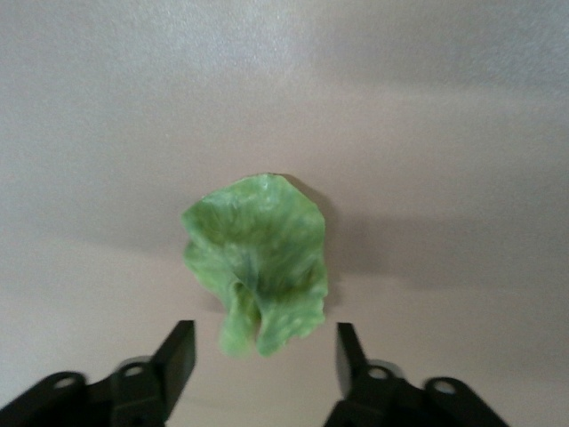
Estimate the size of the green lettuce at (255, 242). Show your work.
Real size ~ 9.6 cm
Edges: (231, 185), (294, 335)
Size in the image = sqrt((294 - 231)**2 + (335 - 185)**2) = 163 px
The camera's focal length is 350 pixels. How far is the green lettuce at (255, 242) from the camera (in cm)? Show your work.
Depth = focal length * real size / size in the image = 350 * 9.6 / 163 = 20.6 cm
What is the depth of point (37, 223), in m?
0.238
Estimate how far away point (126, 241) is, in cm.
23.0
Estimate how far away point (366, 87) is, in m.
0.161
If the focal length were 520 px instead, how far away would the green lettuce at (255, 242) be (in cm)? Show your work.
Depth = focal length * real size / size in the image = 520 * 9.6 / 163 = 30.6 cm
